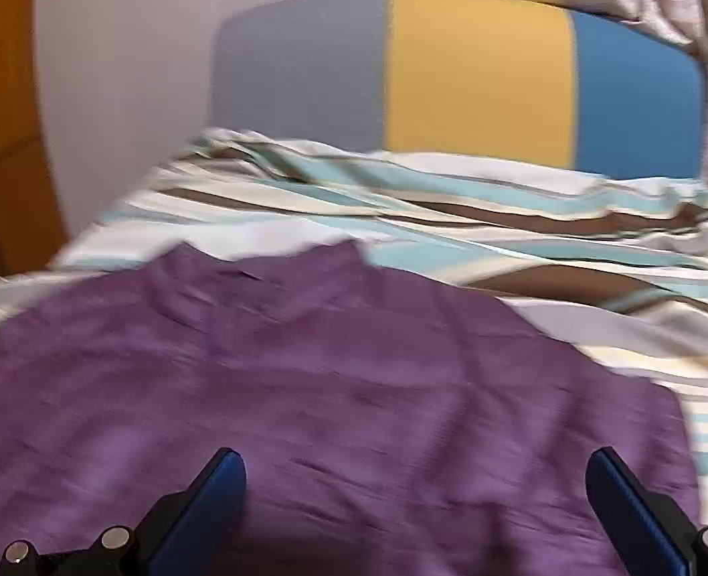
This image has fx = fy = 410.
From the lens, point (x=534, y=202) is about 0.709 metres away.
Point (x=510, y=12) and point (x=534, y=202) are 0.426 metres apart.
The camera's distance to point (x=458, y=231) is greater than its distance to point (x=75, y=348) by 0.295 metres.
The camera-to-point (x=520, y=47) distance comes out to 0.682 metres.
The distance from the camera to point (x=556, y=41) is 0.668 metres.
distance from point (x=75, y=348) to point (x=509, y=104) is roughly 0.794 metres
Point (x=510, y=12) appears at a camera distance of 0.678 metres.
